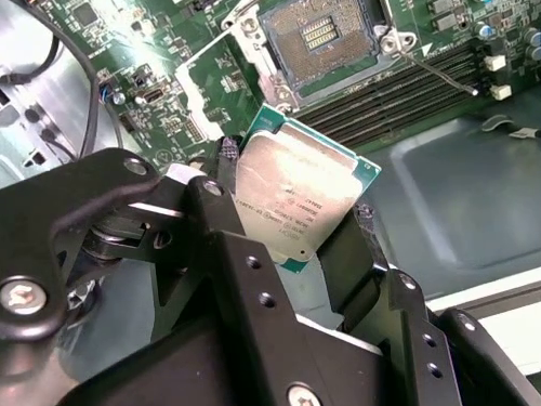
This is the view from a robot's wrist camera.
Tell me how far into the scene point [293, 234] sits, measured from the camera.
15.5 cm
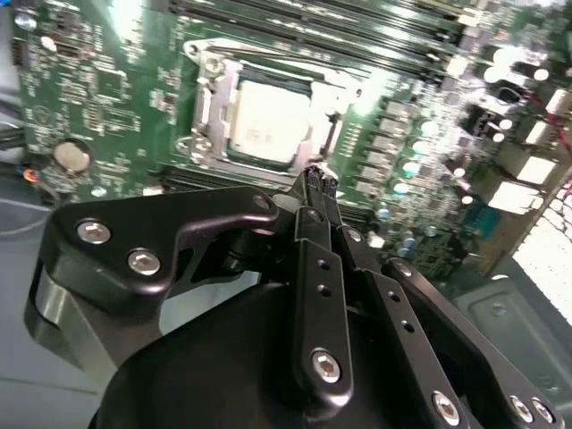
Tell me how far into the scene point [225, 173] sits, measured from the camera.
22.8 cm
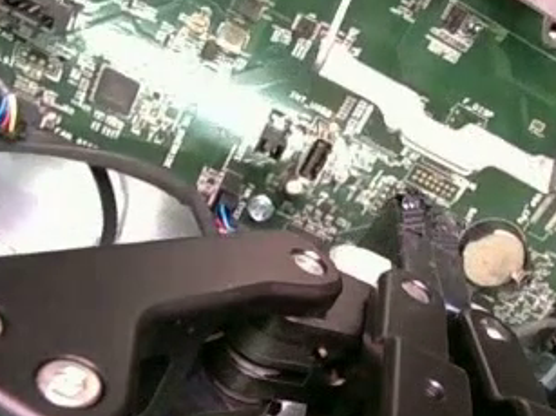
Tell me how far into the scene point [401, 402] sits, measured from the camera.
8.6 cm
